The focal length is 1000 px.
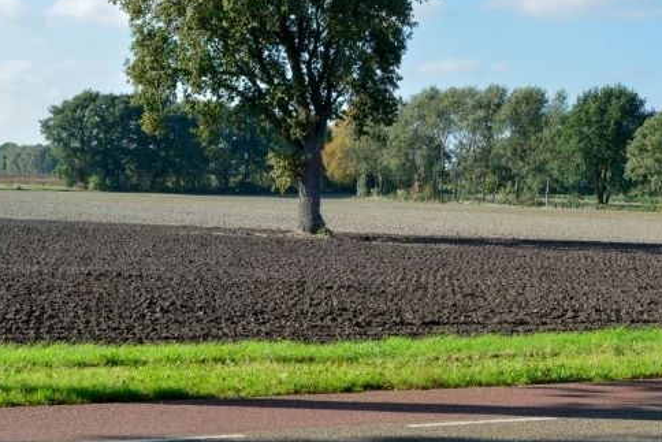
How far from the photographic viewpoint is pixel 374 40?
141 feet

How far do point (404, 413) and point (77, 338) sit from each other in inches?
379

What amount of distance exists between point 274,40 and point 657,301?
22.6m

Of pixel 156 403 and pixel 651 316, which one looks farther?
pixel 651 316

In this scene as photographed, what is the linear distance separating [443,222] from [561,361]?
58398 millimetres

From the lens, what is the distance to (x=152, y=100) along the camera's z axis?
4456cm

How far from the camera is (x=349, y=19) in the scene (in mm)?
40767

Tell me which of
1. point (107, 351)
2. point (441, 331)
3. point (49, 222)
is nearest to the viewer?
point (107, 351)

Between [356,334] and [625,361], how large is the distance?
6.54 metres

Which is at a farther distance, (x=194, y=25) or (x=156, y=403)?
(x=194, y=25)

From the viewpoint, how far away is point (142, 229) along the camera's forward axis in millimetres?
49854

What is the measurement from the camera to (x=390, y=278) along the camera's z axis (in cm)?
2968

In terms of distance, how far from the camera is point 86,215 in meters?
68.3

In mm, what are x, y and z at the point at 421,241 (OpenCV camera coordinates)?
(4323, 967, 48191)

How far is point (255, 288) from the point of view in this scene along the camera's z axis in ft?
86.6

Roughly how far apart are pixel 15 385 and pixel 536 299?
1717 cm

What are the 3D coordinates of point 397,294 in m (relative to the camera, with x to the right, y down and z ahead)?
(1.70, 1.90, 26.04)

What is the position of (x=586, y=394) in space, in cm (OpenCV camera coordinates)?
(303, 206, 1216)

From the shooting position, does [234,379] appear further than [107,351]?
No

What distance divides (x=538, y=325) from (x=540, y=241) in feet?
98.0

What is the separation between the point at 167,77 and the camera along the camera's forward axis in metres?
43.8

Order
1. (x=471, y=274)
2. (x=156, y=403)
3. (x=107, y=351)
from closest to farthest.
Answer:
(x=156, y=403) < (x=107, y=351) < (x=471, y=274)

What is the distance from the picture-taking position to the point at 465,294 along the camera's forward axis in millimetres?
26488
